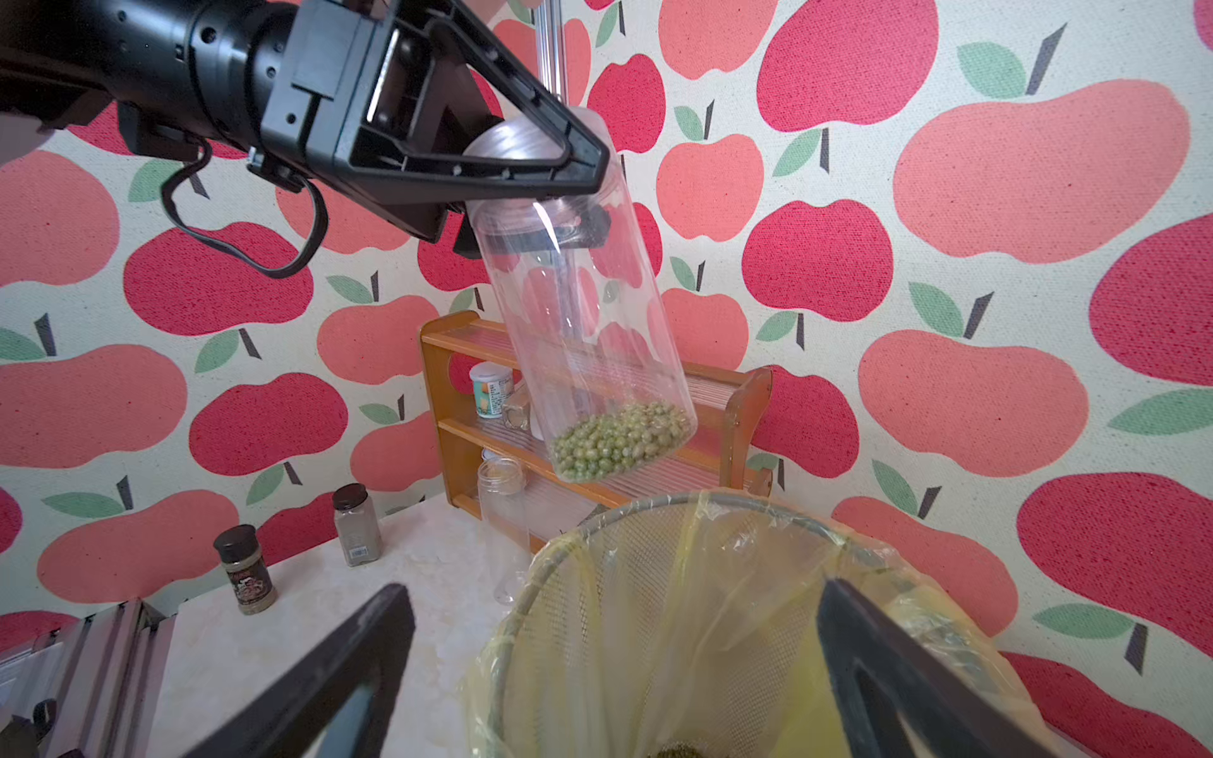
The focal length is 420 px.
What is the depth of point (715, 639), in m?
0.324
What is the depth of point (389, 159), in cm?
12.8
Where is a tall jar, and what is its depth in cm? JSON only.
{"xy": [566, 259], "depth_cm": 14.6}
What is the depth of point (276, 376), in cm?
63.1
